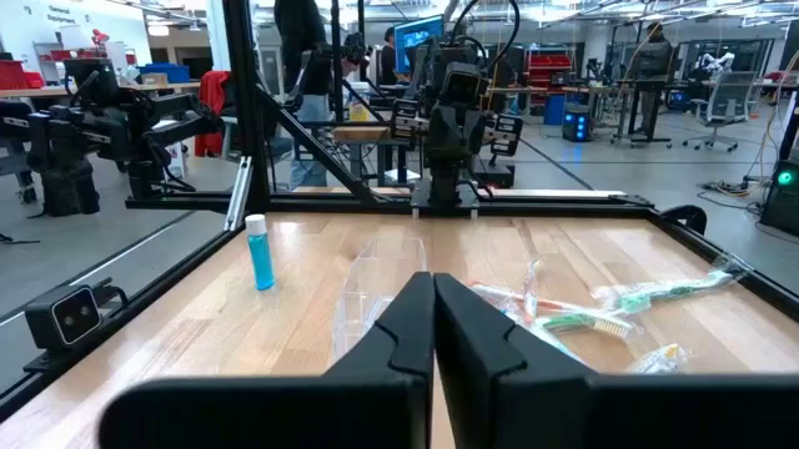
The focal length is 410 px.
Query: Horizontal alignment with the white cap at (256, 220) requires moving which way, left or right?
Result: Left.
Query: How far should I advance the hand so its fingertips are level with the white cap at (256, 220)?
Result: Approx. 35.0 centimeters.
